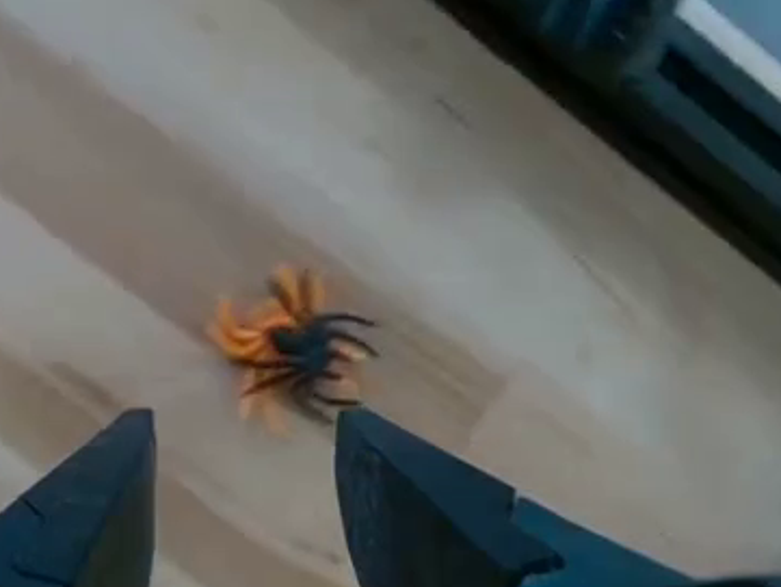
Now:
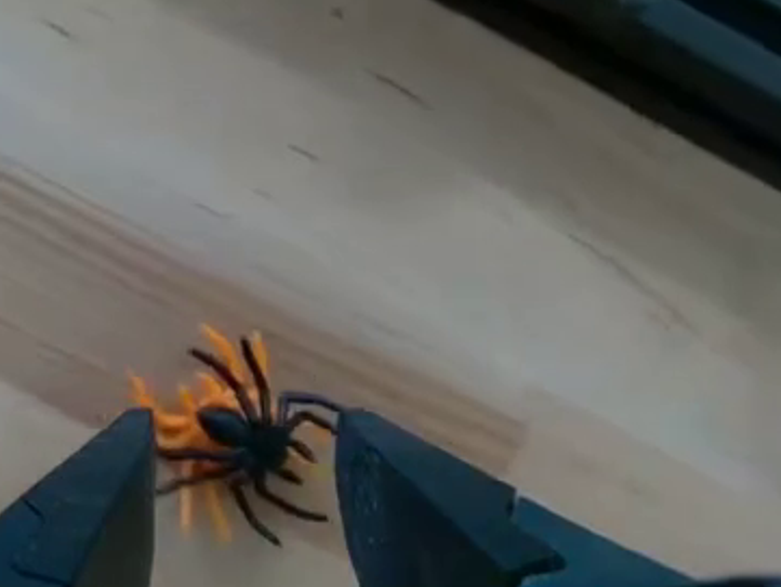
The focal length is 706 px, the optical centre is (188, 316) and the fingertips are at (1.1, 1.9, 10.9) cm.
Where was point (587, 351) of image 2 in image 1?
[558, 334]
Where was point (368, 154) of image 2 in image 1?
[422, 159]
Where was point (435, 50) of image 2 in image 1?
[483, 87]
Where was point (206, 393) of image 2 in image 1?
[273, 315]
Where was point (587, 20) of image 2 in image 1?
[600, 85]
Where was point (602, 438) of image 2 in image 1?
[559, 401]
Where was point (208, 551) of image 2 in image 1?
[267, 443]
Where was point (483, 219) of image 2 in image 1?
[498, 222]
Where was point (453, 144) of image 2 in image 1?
[486, 161]
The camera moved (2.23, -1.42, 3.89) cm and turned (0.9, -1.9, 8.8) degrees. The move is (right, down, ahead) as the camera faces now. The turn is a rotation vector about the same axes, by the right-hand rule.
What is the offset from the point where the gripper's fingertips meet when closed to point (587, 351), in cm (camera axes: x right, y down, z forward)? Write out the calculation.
Match in image 1: (558, 334)
Lens distortion: small
Corrected for the turn = (558, 334) rotated by (-0.9, 1.9, -8.8) degrees = (587, 286)
Parallax in y = 286 - 351 = -65 px
Pixels from centre = 286 - 316 = -30 px
Depth = (focal length · move down - pixels from centre · move ahead) / parallax = (706 · (-1.42) - (-30) · 3.89) / (-65) = (-1002.52 - (-116.7)) / (-65) = -885.82 / (-65) = 13.6 cm
Right of the camera = (x - centre x) · depth / focal length = (587 - 188) · 13.6 / 706 = 7.7 cm
Down from the camera = (y - centre y) · depth / focal length = (351 - 316) · 13.6 / 706 = 0.7 cm
Offset = (right, down, depth) - fingertips = (7.7, 0.7, 13.6) - (1.1, 1.9, 10.9) = (6.6, -1.2, 2.7) cm
Between the fingers? no
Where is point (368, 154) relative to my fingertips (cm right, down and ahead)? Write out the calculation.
Match in image 1: (422, 159)
Lens distortion: small
Corrected for the turn = (422, 159) rotated by (-0.9, 1.9, -8.8) degrees = (421, 133)
Parallax in x = 421 - 368 = 53 px
Pixels from centre = 421 - 188 = 233 px
Depth = (focal length · move right - pixels from centre · move ahead) / parallax = (706 · 2.23 - 233 · 3.89) / 53 = (1574.38 - 906.37) / 53 = 668.01 / 53 = 12.6 cm
Right of the camera = (x - centre x) · depth / focal length = (368 - 188) · 12.6 / 706 = 3.2 cm
Down from the camera = (y - centre y) · depth / focal length = (154 - 316) · 12.6 / 706 = -2.9 cm
Offset = (right, down, depth) - fingertips = (3.2, -2.9, 12.6) - (1.1, 1.9, 10.9) = (2.1, -4.8, 1.7) cm
Between the fingers? no
